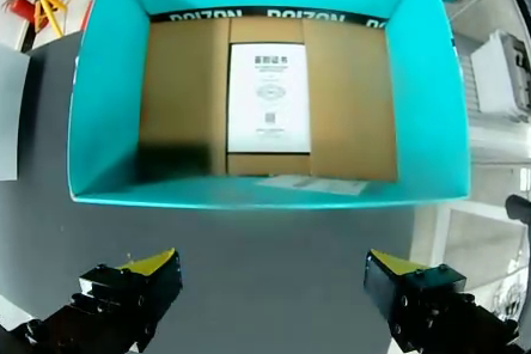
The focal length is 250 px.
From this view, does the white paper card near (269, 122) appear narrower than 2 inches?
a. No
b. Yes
a.
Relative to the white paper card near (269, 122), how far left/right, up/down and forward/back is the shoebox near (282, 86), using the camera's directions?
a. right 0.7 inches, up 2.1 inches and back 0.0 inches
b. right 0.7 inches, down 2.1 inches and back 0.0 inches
a.
